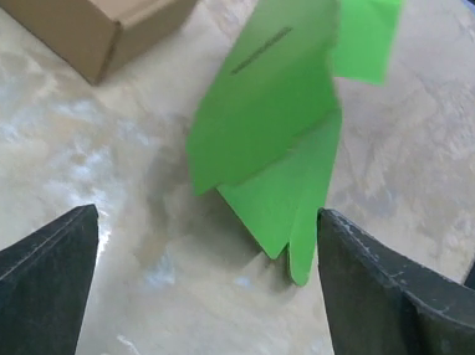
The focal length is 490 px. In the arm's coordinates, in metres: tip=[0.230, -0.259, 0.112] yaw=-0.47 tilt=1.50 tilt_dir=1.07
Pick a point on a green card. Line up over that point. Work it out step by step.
Green card: pixel (306, 87)
Where the gripper would land: (120, 316)
Gap right in the image ≈ 0.027 m
Gap up in the image ≈ 0.048 m
Image right, in the arm's axes = (cos(yaw), sin(yaw)) = (cos(-0.47), sin(-0.47)) = (0.892, -0.453)
Image up, in the arm's axes = (-sin(yaw), cos(yaw)) = (0.453, 0.892)
Move = gap right * image right + gap up * image up = 0.027 * (0.892, -0.453) + 0.048 * (0.453, 0.892) = (0.046, 0.031) m
Target = tip + move = (0.230, -0.259) + (0.046, 0.031) = (0.276, -0.228) m
Distance to move = sqrt(0.046^2 + 0.031^2) = 0.055 m
Already lined up (within 0.02 m)? 0.055 >= 0.02, so no
